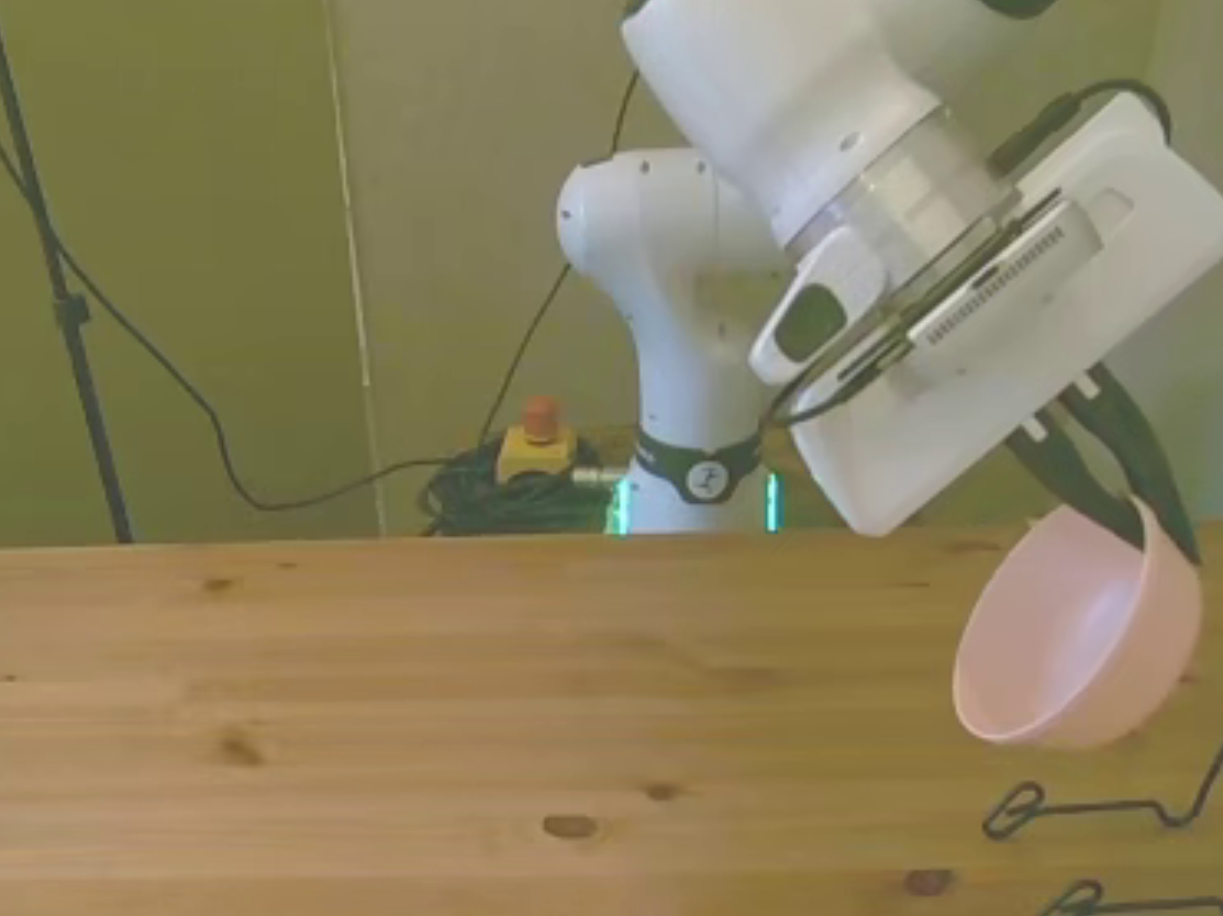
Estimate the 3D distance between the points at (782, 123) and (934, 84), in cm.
10.5
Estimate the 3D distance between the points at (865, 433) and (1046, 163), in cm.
13.2
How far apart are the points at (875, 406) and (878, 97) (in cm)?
12.5
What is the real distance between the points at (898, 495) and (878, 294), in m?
0.09
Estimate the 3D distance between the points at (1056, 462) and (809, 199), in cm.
15.6
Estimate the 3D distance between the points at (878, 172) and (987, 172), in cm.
4.8
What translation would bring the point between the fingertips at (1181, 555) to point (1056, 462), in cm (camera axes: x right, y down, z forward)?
-5.9, -3.9, -0.9
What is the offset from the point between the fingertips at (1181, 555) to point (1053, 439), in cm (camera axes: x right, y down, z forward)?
-6.1, -4.9, -1.1
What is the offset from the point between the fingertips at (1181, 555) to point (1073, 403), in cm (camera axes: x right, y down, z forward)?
-5.4, -6.4, -1.5
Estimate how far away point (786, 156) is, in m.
0.54
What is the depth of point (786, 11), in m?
0.52
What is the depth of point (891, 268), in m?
0.53
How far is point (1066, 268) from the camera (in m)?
0.54
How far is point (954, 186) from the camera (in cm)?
52.5
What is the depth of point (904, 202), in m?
0.53
